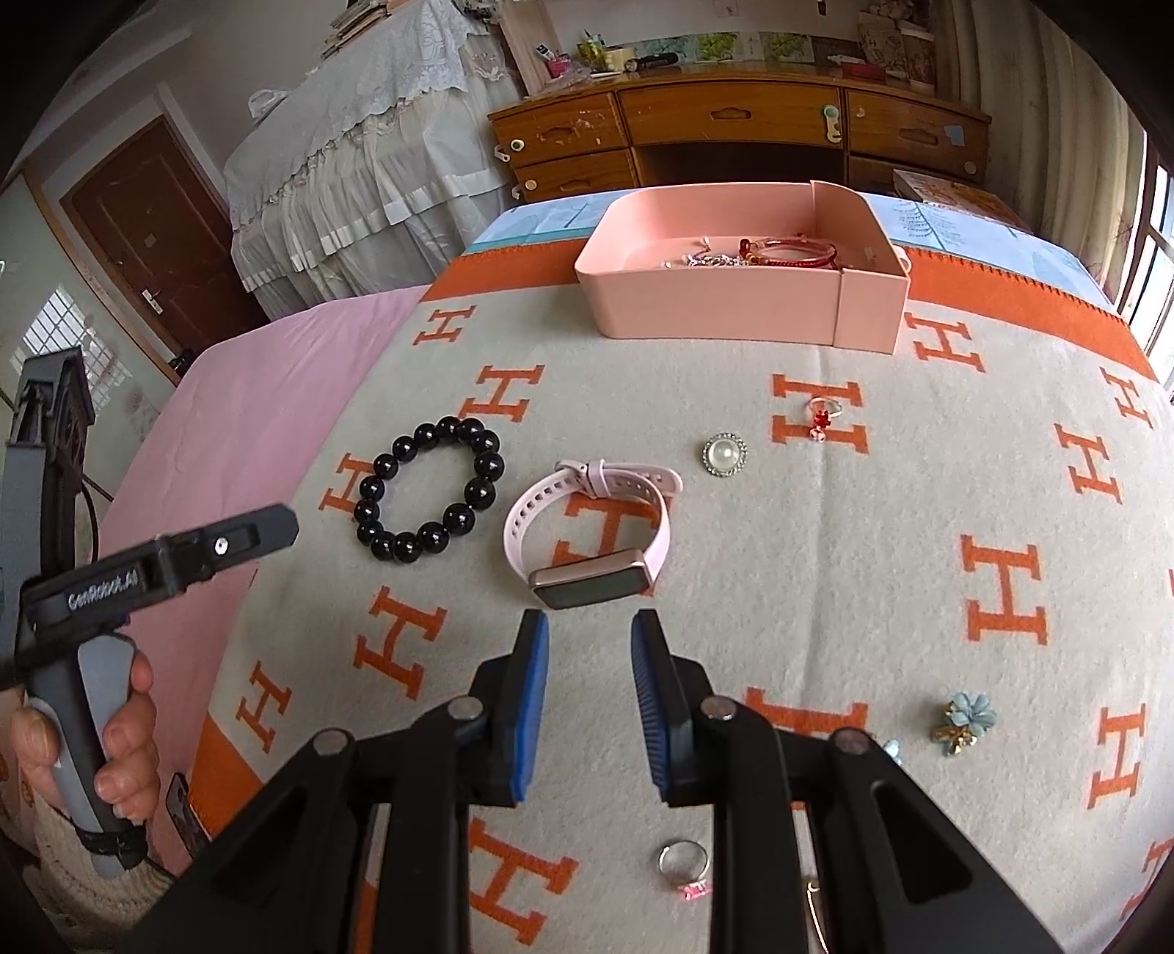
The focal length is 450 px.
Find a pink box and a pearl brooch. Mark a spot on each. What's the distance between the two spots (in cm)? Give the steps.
Pink box: at (742, 294), depth ≈ 19.7 cm
Pearl brooch: at (725, 453), depth ≈ 18.5 cm
Offset in the image plane ≈ 8.5 cm
Depth offset = 19.7 - 18.5 = 1.2 cm
Distance = √(offset in the image plane² + depth offset²) = √(8.5² + 1.2²) = 8.6 cm
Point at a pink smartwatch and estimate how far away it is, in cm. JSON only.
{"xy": [591, 530], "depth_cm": 18.9}
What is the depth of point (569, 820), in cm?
13.1
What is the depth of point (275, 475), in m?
0.526
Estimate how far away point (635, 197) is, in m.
0.266
